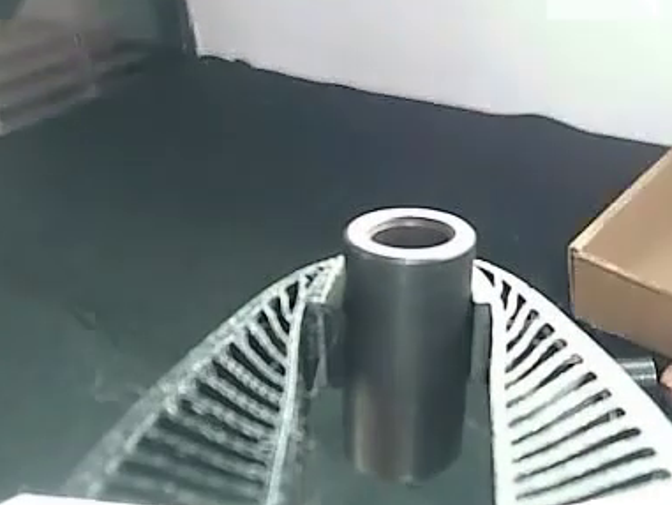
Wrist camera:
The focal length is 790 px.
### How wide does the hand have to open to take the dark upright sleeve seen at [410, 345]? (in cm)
2.0

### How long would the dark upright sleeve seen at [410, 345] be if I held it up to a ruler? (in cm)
4.3

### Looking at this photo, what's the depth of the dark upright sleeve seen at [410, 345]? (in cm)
11.8

